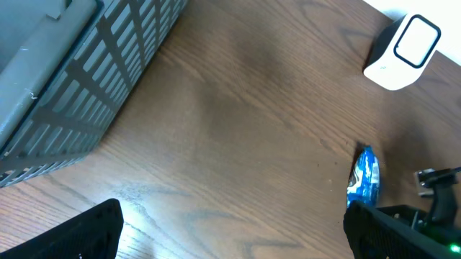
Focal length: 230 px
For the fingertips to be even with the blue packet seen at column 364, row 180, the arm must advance 0.28 m.
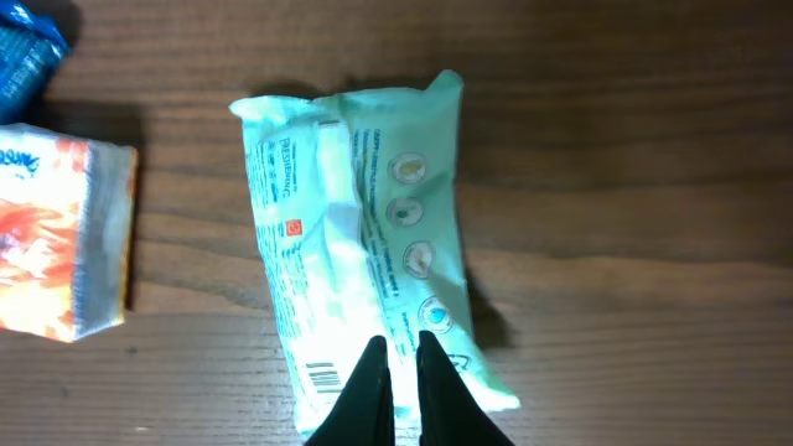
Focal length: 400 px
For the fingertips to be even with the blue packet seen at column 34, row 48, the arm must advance 0.09 m.
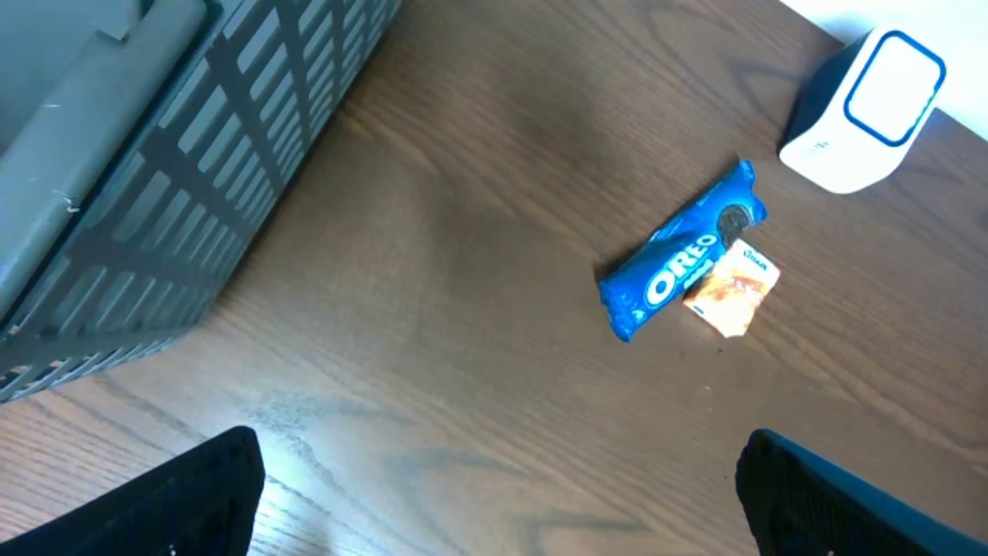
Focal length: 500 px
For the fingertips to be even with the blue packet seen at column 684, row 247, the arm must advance 0.31 m.
